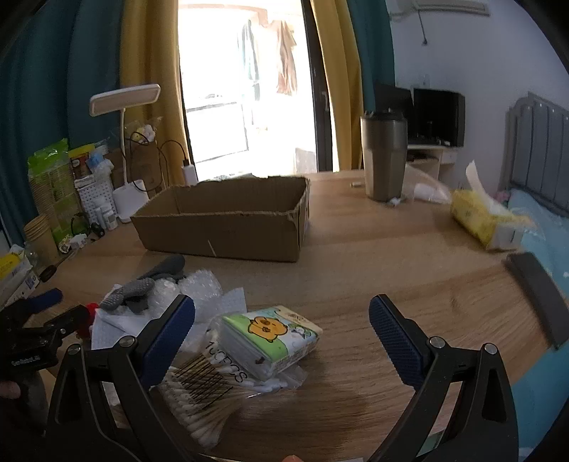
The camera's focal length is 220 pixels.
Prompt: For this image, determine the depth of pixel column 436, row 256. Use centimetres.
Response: 22.8 cm.

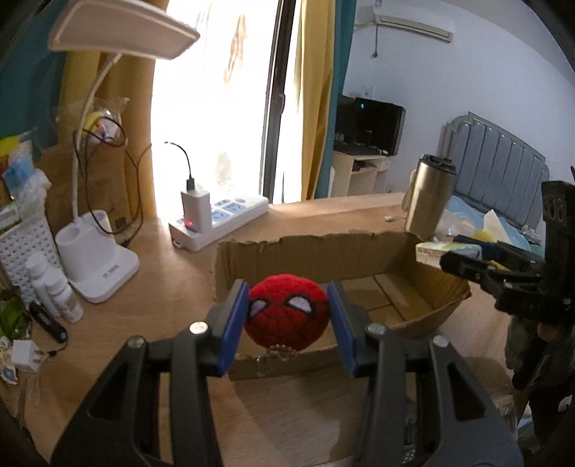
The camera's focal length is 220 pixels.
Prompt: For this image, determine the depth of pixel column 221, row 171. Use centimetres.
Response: 143.1 cm.

